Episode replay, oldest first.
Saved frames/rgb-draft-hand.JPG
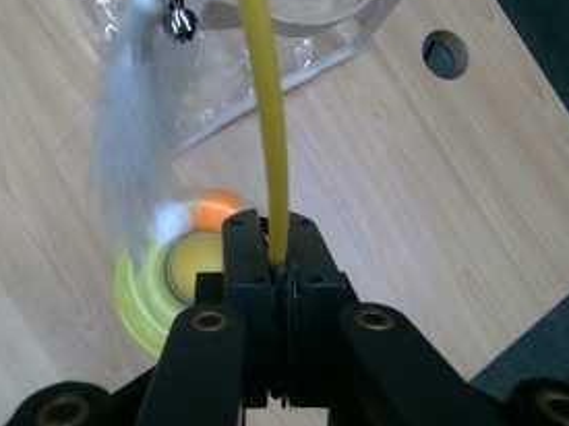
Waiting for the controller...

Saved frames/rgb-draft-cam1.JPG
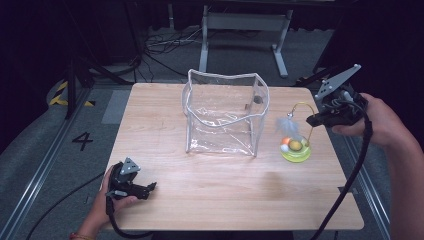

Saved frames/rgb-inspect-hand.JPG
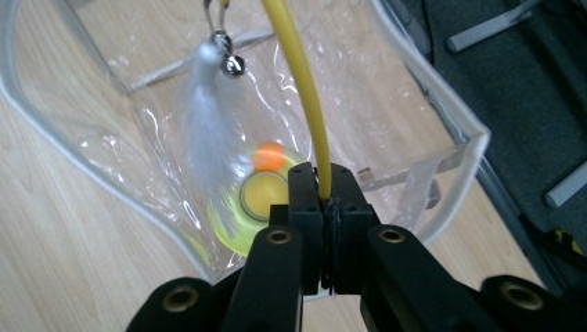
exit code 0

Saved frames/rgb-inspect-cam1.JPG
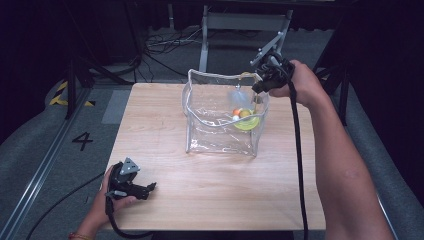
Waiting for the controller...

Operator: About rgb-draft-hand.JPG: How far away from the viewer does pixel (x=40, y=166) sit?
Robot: Maybe 32.1 cm.
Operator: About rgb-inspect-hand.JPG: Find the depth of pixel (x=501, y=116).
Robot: 132.1 cm from the camera.
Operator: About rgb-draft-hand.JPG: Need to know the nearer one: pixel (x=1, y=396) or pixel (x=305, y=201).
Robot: That's pixel (x=1, y=396).
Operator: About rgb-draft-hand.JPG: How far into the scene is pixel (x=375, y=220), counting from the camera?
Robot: Maybe 40.1 cm.
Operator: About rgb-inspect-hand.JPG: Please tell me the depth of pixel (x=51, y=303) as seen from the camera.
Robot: Estimated at 29.0 cm.
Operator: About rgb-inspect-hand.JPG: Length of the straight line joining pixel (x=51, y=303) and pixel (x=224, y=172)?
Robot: About 20.8 cm apart.
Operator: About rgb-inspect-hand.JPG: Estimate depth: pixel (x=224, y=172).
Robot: Somewhere near 33.8 cm.
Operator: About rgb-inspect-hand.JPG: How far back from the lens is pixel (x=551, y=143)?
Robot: Looks like 135.3 cm.
